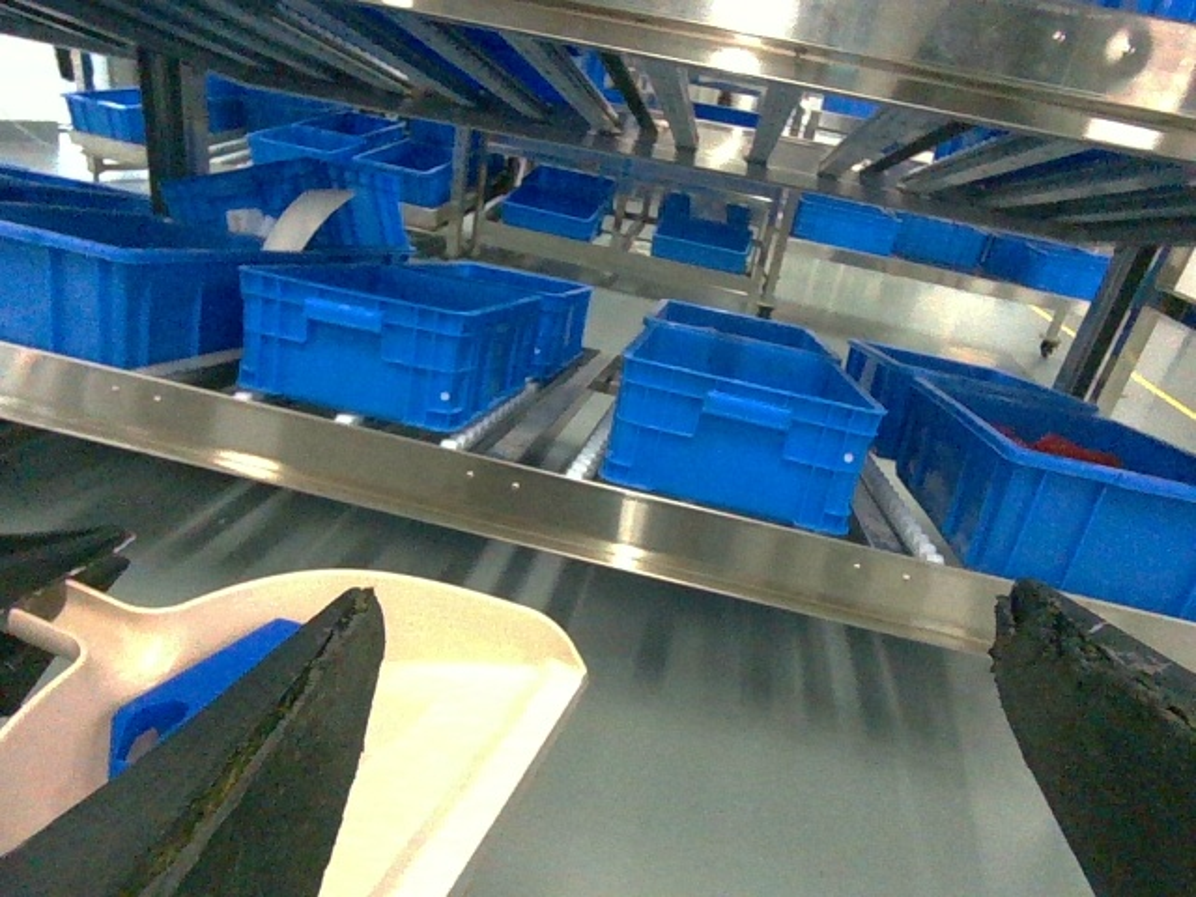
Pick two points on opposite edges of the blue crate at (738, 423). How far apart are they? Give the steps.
Real span: about 30.6 cm
Edges: (619, 396), (865, 453)
Span in the image = sqrt((865 - 619)^2 + (453 - 396)^2) = 253 px
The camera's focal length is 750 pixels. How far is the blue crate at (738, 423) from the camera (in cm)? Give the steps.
Depth = focal length * real span / span in the image = 750 * 30.6 / 253 = 90.7 cm
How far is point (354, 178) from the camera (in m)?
1.547
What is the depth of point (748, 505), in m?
0.950
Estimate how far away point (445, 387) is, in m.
0.991
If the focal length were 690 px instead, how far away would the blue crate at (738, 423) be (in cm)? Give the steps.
Depth = focal length * real span / span in the image = 690 * 30.6 / 253 = 83.5 cm
